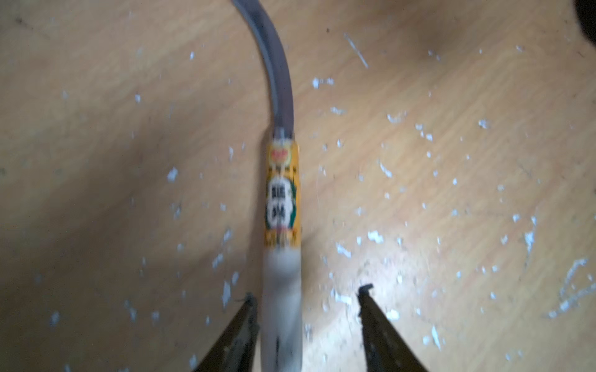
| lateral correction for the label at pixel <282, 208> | left |
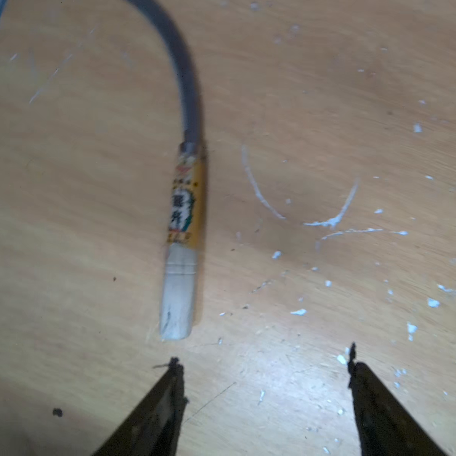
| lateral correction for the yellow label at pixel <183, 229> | left |
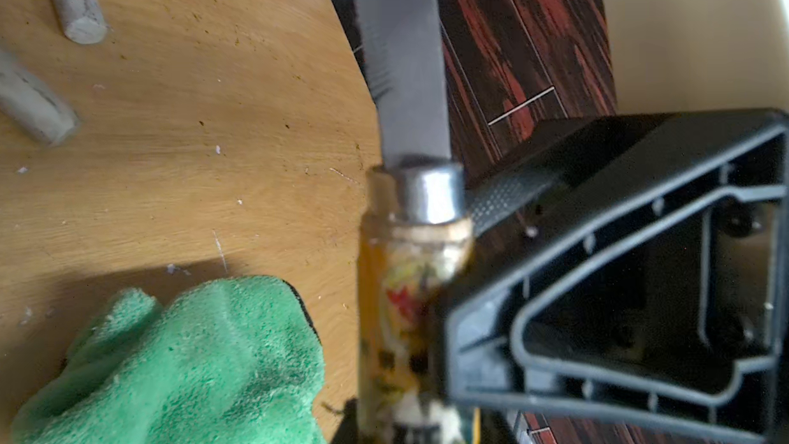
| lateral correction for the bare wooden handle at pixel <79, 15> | left |
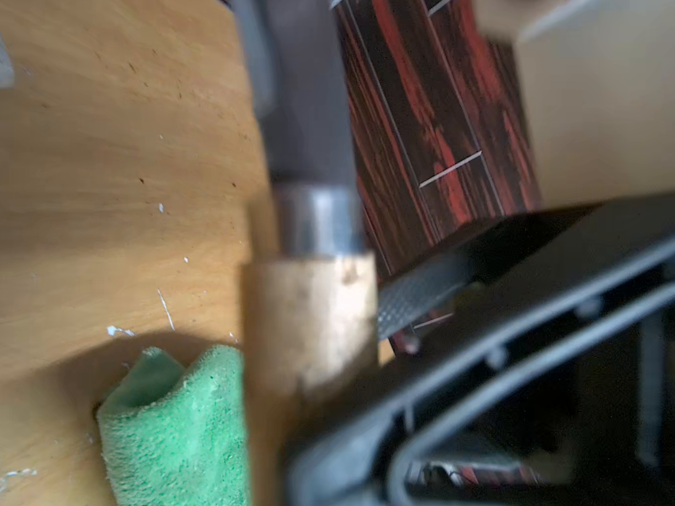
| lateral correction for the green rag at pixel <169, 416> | left |
